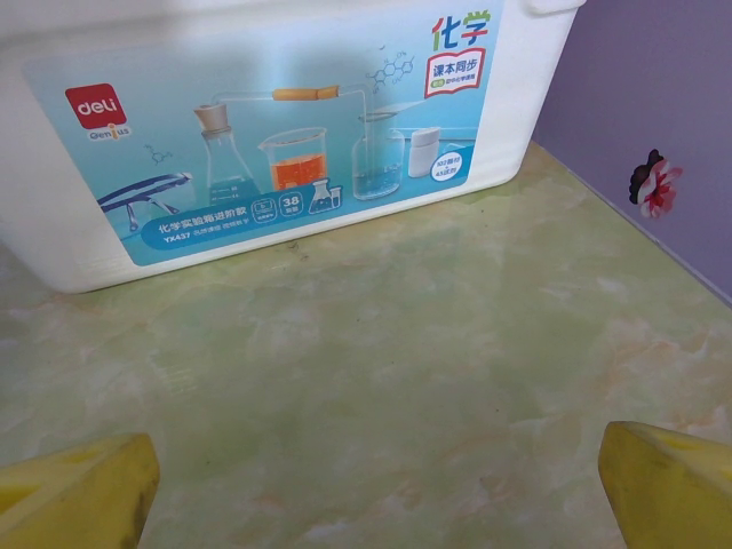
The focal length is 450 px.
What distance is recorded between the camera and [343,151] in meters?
0.211

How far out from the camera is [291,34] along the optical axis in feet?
0.535

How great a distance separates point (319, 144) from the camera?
0.203 meters

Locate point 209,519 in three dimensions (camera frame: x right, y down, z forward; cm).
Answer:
(-5.5, 8.4, 15.2)

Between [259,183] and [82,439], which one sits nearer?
[82,439]

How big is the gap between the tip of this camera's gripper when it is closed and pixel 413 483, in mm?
78

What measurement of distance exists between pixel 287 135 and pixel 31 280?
0.531ft

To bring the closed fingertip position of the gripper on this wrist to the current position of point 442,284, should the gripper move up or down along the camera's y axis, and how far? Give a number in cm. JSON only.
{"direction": "up", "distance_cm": 3.2}

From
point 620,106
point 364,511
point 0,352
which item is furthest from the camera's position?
point 620,106

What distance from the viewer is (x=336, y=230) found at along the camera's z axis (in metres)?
0.256

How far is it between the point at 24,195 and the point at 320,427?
14.7cm

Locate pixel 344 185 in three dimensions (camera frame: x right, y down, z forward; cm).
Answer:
(-1.2, -4.5, 22.7)

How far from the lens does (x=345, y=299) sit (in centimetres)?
22.1

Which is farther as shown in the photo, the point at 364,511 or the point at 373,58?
the point at 373,58

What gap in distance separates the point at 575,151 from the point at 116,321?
14.00 inches

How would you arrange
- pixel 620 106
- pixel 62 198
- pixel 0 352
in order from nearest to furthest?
pixel 62 198
pixel 0 352
pixel 620 106

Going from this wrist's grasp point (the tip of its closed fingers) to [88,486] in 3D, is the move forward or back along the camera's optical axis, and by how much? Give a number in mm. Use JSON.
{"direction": "back", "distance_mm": 20}

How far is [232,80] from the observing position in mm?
168

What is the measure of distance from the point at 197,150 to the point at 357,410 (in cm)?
12.5

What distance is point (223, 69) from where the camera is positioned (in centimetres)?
16.4

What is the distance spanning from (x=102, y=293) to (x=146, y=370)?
2.35 inches

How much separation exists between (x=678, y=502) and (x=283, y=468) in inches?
5.07

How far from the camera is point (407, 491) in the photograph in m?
0.157

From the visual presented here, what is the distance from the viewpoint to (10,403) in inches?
7.25

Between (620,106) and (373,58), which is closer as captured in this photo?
(373,58)

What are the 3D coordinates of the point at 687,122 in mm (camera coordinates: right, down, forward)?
(199, -95, 275)

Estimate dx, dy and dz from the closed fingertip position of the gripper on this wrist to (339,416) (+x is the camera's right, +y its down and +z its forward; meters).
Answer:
(-0.014, 0.020, 0.085)
